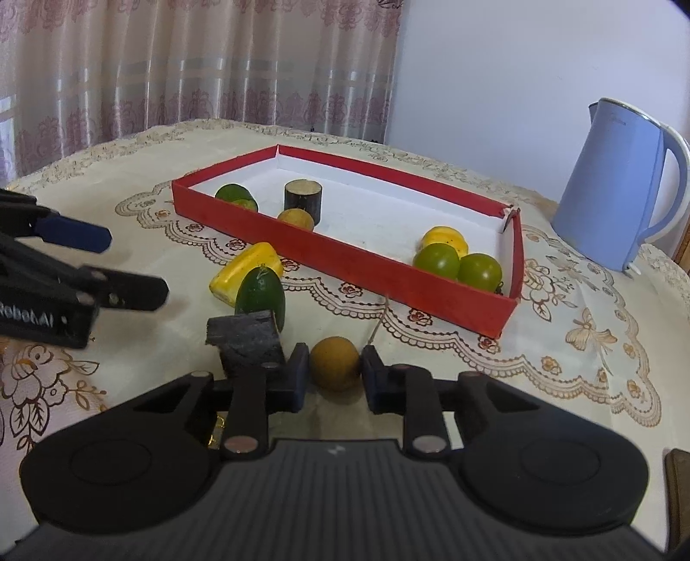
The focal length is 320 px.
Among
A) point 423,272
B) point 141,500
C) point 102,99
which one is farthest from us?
point 102,99

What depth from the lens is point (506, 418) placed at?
60 mm

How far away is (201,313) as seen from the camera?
0.627 feet

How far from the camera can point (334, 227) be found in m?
0.302

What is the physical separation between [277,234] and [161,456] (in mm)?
205

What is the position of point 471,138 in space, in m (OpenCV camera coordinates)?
(0.511, -0.507, 1.050)

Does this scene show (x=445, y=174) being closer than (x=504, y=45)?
Yes

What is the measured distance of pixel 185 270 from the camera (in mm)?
225

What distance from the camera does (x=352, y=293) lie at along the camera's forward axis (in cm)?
22.7

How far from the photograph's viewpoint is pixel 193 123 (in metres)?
0.681

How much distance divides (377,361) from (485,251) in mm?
233

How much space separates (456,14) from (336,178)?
3.560 feet

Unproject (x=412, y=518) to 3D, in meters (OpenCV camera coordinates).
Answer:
(0.012, 0.038, 0.038)

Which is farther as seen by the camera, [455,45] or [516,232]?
[455,45]

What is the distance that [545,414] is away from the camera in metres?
0.058

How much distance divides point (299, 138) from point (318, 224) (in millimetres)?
383

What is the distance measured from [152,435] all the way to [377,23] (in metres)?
1.465

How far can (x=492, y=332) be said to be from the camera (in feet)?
0.649

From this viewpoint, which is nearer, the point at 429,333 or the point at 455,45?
the point at 429,333

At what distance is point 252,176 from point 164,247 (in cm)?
17.7

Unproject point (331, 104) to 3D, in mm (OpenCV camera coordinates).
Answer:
(-13, -680, 1164)

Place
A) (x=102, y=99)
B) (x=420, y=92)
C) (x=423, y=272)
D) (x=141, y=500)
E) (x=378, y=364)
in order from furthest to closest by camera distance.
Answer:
(x=420, y=92)
(x=102, y=99)
(x=423, y=272)
(x=378, y=364)
(x=141, y=500)

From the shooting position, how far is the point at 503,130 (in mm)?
946
